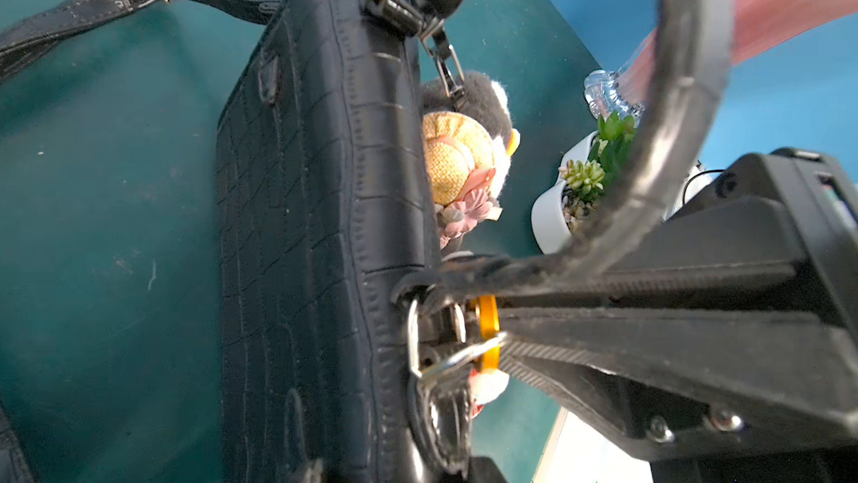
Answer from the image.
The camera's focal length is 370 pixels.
Would rotating the camera to the right push the long thin black strap at x=68, y=16 further from the centre of view?
Answer: Yes.
Using a camera frame where z increases straight out from the lens, is the z value of the long thin black strap at x=68, y=16 larger than that of the small glossy black crocodile-textured handbag at x=325, y=241?
Answer: Yes.
Does a band rising from the image's bottom edge touch the long thin black strap at x=68, y=16 before it touches the small glossy black crocodile-textured handbag at x=325, y=241?
Answer: No.
Coming at the small glossy black crocodile-textured handbag at x=325, y=241 from the same side as the long thin black strap at x=68, y=16: is that the left or right in the camera image?
Answer: Left.
Suppose the frame were flipped horizontally; would the small glossy black crocodile-textured handbag at x=325, y=241 then be leftward of the plush decoration at x=456, y=155?
Answer: No.
